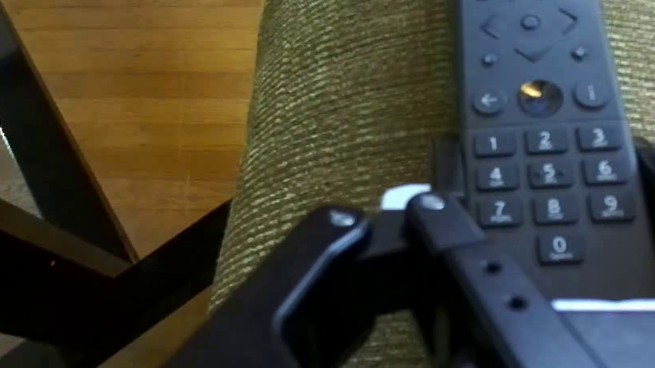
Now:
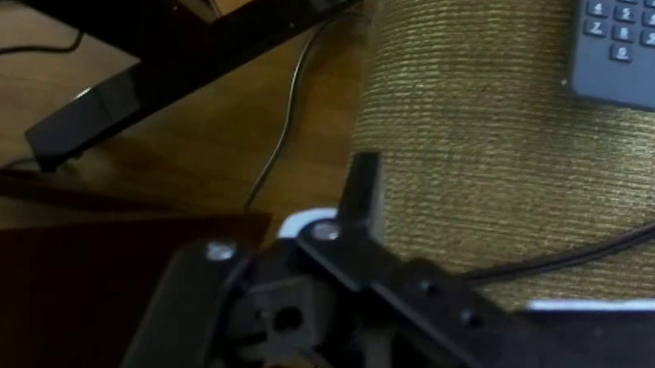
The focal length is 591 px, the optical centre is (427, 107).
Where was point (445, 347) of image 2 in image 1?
on the gripper
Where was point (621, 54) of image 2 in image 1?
[559, 250]
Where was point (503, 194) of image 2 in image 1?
out of view
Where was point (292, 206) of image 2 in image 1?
out of view
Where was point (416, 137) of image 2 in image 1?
out of view
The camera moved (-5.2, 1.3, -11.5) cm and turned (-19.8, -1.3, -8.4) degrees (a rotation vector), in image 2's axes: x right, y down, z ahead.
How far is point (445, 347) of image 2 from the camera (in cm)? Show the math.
Same point in image 1: it moves with the camera, so can't triangulate
Estimated depth: about 7.9 cm
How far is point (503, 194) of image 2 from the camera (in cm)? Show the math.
Same point in image 1: out of view, so can't triangulate
Estimated depth: about 29.6 cm
